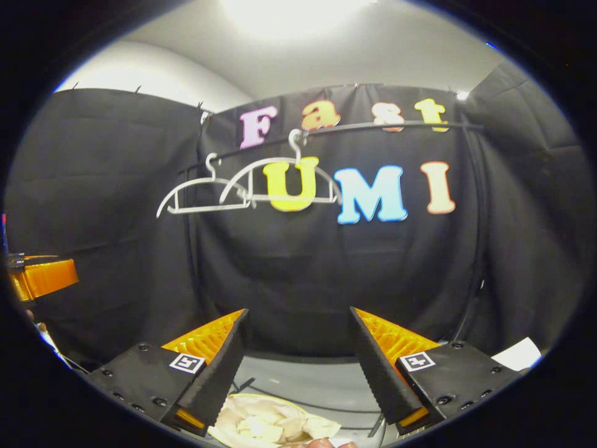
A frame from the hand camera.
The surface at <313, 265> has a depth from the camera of 40 inches.
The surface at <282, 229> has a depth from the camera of 42 inches.
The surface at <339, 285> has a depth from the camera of 39 inches.
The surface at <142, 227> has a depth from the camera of 37 inches.
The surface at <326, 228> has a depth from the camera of 40 inches.
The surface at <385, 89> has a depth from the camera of 36 inches.
